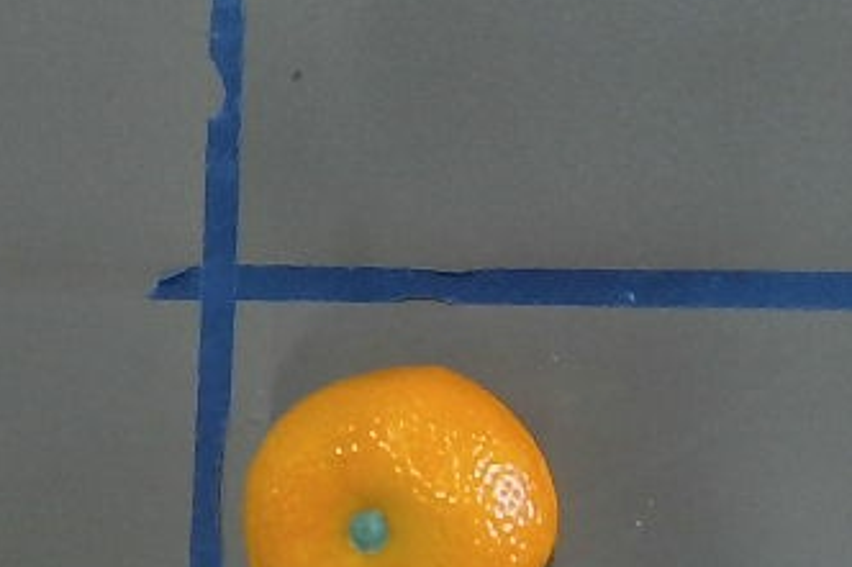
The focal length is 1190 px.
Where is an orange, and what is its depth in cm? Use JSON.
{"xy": [401, 506], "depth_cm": 26.5}
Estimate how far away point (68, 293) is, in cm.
33.4
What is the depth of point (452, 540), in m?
0.265
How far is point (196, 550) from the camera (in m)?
0.326
